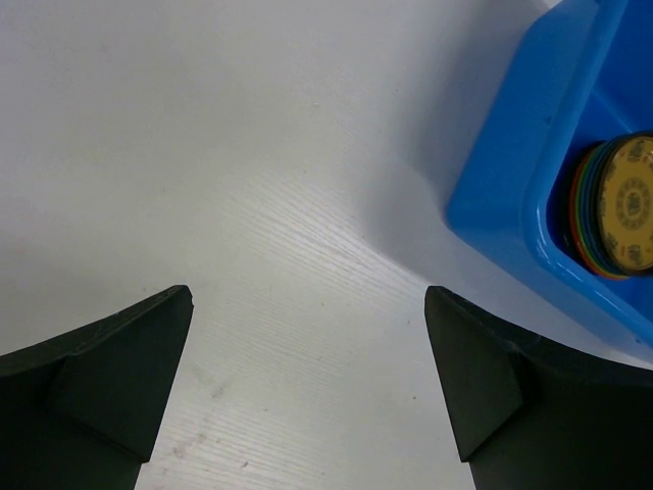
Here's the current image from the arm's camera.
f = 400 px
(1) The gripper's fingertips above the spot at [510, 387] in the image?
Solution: yes
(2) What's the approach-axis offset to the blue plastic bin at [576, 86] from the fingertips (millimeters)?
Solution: 177 mm
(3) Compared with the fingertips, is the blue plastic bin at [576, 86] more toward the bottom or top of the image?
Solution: top
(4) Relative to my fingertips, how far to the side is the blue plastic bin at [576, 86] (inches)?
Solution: right: 7.0 in
